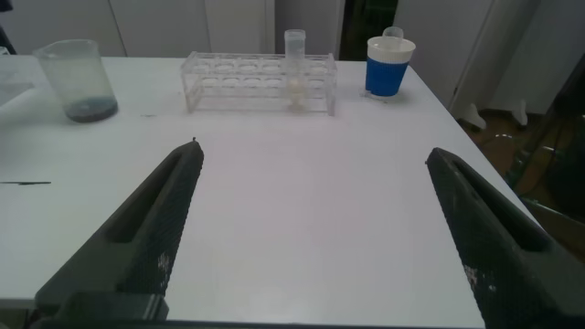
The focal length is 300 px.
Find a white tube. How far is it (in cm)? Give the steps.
Pixel: (294, 68)
Endpoints: (294, 29), (297, 111)
Size in pixels = sqrt((297 - 294)^2 + (111 - 29)^2) = 82 px
Real size: about 12.4 cm
Depth = focal length * real size / size in pixels = 300 * 12.4 / 82 = 45.4 cm
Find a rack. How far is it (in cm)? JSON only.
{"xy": [259, 81], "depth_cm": 49.6}
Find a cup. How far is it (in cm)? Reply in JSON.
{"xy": [388, 67], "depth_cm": 48.6}
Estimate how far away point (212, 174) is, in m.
0.370
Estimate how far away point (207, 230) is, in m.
0.304
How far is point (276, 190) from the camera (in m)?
0.348
